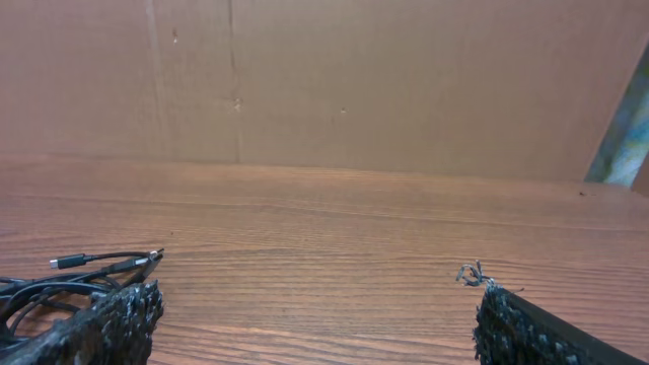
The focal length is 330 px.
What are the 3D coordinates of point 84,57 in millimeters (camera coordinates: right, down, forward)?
(-414, -216, 569)

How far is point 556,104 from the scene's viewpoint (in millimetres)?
570

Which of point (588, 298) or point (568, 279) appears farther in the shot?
point (568, 279)

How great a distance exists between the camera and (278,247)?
40.7 cm

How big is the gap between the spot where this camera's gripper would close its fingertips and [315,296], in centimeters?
25.5

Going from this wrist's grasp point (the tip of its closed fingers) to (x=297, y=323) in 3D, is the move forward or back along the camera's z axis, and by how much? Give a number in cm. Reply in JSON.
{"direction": "forward", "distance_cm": 20.9}

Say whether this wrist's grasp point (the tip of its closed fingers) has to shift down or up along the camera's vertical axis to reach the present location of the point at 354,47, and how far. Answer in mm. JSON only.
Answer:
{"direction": "up", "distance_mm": 257}

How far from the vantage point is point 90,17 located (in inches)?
21.32

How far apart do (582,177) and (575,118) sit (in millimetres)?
126

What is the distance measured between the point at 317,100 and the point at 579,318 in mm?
463

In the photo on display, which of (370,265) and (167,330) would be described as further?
(370,265)

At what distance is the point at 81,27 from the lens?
0.55m

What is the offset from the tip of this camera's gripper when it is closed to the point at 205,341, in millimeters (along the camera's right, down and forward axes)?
(-101, 104, 189)

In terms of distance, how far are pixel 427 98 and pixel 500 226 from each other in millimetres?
245

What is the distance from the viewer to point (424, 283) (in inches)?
14.12

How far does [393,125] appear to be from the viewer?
597 millimetres

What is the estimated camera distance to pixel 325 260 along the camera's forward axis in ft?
1.28

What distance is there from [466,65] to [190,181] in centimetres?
50.7

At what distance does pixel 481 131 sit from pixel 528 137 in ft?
0.29

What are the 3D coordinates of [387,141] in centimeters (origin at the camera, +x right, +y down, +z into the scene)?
(12.3, -7.4, 61.1)

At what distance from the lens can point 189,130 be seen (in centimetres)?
61.7

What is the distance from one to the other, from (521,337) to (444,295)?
291 millimetres

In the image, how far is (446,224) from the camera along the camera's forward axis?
47.1 centimetres

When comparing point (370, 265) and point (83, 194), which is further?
point (83, 194)

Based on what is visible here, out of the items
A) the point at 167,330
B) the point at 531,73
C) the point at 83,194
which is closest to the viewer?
the point at 167,330

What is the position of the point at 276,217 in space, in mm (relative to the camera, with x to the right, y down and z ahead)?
(-64, 52, 470)

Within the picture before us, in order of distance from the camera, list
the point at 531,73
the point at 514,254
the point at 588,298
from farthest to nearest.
the point at 531,73, the point at 514,254, the point at 588,298
